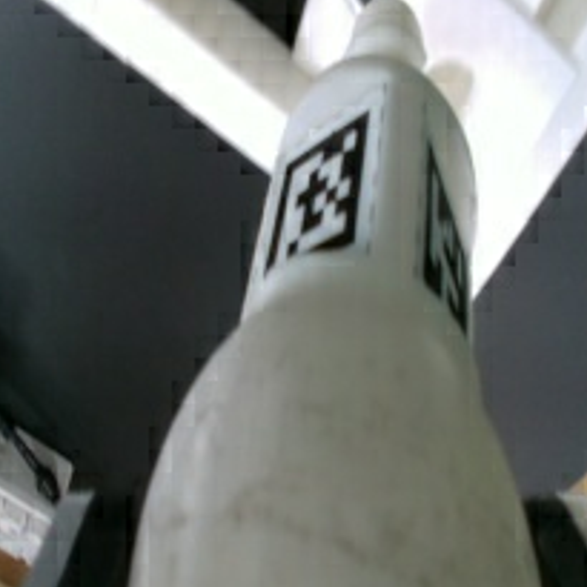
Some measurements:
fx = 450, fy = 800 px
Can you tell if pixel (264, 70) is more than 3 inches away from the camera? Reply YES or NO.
YES
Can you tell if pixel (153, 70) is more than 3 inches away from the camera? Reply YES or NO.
YES
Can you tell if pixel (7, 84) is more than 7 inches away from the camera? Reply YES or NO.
YES
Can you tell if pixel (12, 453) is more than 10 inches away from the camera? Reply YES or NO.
YES
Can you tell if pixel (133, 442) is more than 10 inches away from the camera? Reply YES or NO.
YES
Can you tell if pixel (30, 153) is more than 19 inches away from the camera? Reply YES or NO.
NO
